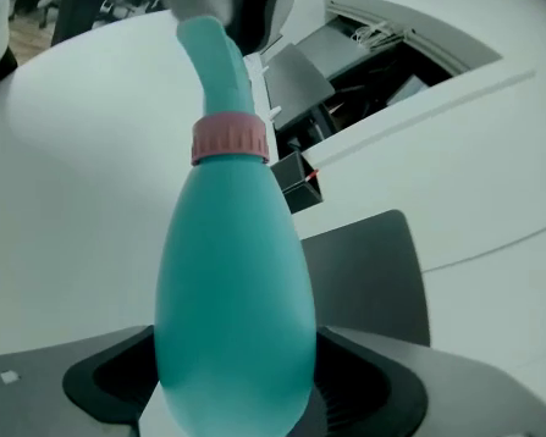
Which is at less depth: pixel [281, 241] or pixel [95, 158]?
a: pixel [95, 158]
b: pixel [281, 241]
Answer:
b
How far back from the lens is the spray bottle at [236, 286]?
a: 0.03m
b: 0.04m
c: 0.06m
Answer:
c
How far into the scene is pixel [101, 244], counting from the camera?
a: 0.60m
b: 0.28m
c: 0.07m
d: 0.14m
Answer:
d
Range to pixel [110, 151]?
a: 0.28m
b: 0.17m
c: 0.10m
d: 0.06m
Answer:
b
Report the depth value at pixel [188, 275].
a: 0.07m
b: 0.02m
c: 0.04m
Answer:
a
